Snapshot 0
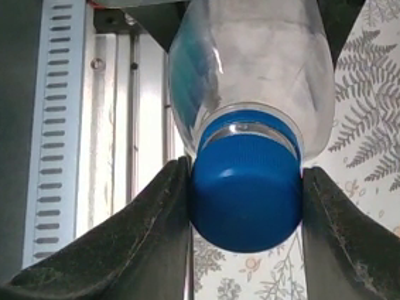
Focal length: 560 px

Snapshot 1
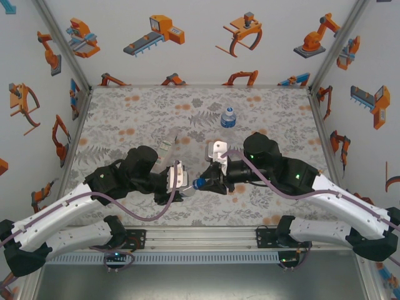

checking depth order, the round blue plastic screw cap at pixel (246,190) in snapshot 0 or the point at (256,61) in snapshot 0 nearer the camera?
The round blue plastic screw cap at pixel (246,190) in snapshot 0.
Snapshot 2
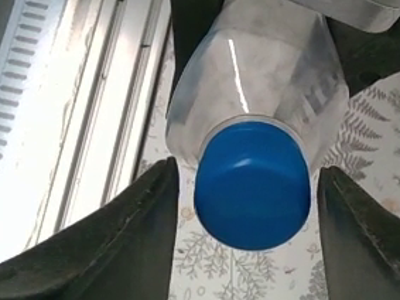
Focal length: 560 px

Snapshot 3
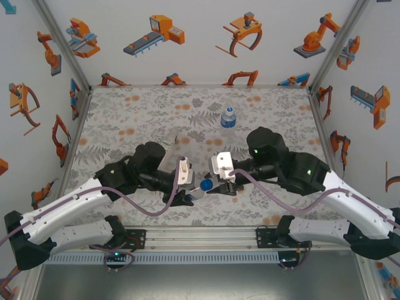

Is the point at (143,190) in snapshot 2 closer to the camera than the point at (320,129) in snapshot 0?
Yes.
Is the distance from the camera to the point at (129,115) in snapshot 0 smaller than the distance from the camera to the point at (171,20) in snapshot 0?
No.
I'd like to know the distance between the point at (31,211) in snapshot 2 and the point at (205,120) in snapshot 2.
0.320 m.
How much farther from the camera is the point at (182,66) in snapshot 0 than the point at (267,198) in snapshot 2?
0.043 m.
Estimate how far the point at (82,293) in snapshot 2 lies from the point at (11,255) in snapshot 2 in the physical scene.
0.402 m.
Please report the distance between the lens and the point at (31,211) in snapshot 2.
0.453 m.
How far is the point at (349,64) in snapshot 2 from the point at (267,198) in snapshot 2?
0.077 m.
